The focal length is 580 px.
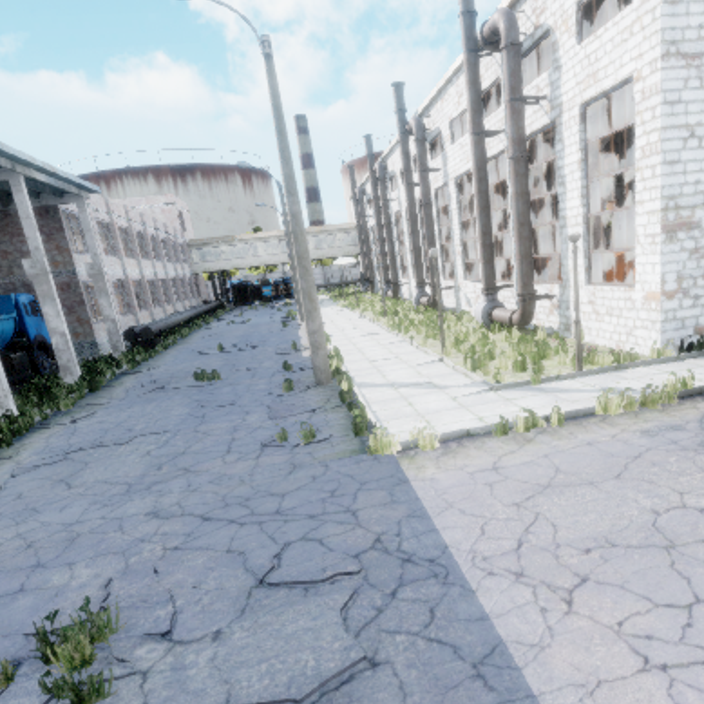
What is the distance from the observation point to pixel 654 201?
46.4 ft

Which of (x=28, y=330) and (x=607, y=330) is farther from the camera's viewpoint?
(x=28, y=330)

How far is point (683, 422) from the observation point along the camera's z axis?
30.5 feet

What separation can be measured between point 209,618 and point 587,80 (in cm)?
1711

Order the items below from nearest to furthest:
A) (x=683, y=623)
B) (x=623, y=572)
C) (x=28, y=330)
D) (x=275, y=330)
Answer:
(x=683, y=623) → (x=623, y=572) → (x=28, y=330) → (x=275, y=330)

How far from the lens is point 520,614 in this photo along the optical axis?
488 centimetres

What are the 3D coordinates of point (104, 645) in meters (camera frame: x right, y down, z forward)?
(-2.39, 2.88, 5.64)

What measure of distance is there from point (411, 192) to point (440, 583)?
110 feet

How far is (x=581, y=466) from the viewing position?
8.12 meters

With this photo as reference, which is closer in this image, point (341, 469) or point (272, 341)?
point (341, 469)

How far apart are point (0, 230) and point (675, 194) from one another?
30.0 m

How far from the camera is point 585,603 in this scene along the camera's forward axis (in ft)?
15.9

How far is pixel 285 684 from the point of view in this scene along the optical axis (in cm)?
443

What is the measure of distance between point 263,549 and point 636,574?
14.2 feet

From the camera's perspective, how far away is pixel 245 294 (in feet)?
255

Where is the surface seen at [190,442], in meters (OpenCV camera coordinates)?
(-3.41, 2.04, 12.99)

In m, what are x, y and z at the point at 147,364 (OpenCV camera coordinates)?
(-9.22, 0.81, 28.46)

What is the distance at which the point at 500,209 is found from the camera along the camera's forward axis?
82.5ft

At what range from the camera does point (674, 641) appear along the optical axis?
414cm

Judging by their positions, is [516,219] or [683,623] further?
[516,219]

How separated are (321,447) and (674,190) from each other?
34.7 feet

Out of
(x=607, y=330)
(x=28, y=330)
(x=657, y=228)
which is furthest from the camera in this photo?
(x=28, y=330)

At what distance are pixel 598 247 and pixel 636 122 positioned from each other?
468cm
